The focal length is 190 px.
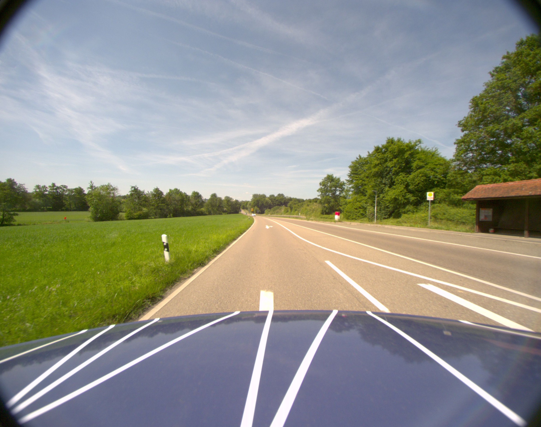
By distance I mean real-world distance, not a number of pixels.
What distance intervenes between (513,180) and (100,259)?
2206cm

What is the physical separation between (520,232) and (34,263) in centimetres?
2296

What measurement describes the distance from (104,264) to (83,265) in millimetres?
603

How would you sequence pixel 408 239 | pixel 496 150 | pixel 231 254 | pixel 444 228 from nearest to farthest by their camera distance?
pixel 231 254
pixel 408 239
pixel 444 228
pixel 496 150

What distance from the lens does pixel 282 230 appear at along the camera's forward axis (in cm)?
1747

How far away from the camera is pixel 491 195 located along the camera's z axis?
11.2 meters

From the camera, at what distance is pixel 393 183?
26902 millimetres

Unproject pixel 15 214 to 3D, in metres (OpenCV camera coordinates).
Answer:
(-62.47, -0.38, 46.37)

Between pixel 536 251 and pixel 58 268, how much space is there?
54.6ft

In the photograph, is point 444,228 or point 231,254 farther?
point 444,228

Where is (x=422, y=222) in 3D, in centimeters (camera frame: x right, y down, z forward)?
(1453, 65, 1831)

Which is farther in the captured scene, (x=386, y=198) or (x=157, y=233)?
(x=386, y=198)

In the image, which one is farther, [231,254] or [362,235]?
[362,235]

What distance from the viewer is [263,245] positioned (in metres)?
9.80

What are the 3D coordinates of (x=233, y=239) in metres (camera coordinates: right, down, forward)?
(-2.24, 1.39, 11.23)

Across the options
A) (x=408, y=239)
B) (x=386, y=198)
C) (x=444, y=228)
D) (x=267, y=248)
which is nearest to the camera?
(x=267, y=248)

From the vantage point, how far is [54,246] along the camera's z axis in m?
8.88

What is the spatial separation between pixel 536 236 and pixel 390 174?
636 inches

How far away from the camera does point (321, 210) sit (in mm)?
40506

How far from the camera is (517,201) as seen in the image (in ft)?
38.8

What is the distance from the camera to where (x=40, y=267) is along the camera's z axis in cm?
555

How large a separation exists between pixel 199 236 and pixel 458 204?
917 inches

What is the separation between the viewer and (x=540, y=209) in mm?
10949
